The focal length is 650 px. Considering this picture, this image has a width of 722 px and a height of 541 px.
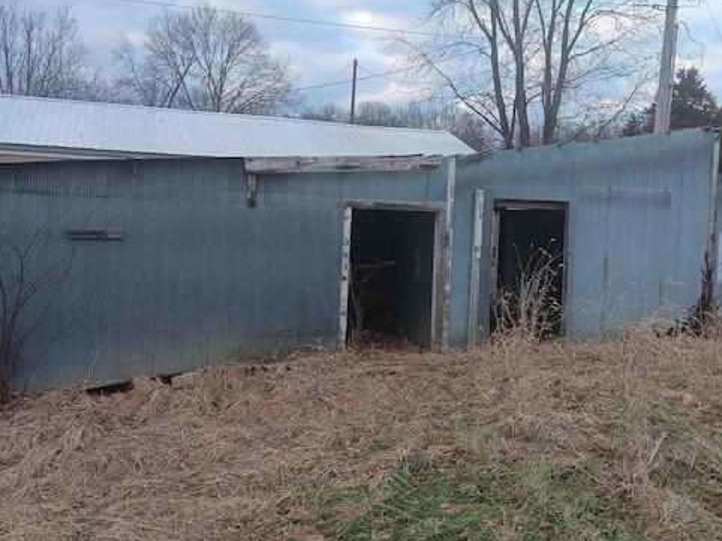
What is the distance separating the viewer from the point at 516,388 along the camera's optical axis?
537 centimetres

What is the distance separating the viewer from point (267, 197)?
271 inches

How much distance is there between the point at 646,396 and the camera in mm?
4861

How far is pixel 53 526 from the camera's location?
11.2 ft

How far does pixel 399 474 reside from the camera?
3818mm

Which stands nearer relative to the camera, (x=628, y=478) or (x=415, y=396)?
(x=628, y=478)

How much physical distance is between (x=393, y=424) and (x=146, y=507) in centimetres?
188

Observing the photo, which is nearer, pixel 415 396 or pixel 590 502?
pixel 590 502

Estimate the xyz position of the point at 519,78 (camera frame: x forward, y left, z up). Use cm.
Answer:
(2092, -516, 626)

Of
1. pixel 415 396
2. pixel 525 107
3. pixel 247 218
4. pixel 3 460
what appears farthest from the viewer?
pixel 525 107

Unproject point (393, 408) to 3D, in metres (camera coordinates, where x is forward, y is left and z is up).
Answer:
(5.38, -0.27, -1.14)

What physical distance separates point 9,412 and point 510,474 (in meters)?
4.23

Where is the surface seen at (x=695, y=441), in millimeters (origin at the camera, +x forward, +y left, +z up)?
(3823, -1994, -1016)

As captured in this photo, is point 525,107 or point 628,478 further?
point 525,107

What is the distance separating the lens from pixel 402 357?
7521 millimetres

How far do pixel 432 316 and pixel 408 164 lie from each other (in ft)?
6.22

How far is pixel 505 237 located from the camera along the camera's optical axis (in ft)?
34.0

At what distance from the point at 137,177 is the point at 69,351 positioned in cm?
173

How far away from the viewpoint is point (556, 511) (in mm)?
3180

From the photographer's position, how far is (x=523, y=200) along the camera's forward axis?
8182 mm

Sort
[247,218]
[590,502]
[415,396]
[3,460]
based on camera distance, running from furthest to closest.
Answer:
[247,218] > [415,396] > [3,460] > [590,502]

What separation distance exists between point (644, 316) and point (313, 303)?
4762 millimetres

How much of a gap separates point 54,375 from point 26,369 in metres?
0.24
